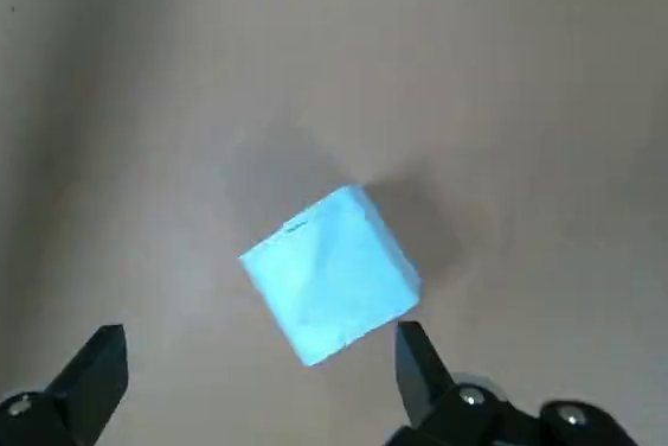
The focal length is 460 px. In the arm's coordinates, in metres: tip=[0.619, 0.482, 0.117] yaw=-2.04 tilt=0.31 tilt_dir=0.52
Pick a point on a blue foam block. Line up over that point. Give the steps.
Blue foam block: pixel (333, 273)
Going straight down, the gripper lands at: (303, 291)
Offset right in the picture ~ 0.014 m
Offset up in the picture ~ 0.008 m
Picture right, in the arm's axes = (cos(yaw), sin(yaw)) = (cos(-2.04), sin(-2.04)) = (-0.452, -0.892)
Picture up, in the arm's axes = (-sin(yaw), cos(yaw)) = (0.892, -0.452)
Move = offset right * picture right + offset up * picture up = 0.014 * (-0.452, -0.892) + 0.008 * (0.892, -0.452) = (0.001, -0.016) m
Goal = tip + move = (0.619, 0.482) + (0.001, -0.016) = (0.620, 0.466) m
Length of the move = sqrt(0.001**2 + (-0.016)**2) = 0.016 m
Lined up before moving (within 0.02 m)? 0.016 < 0.02, so yes
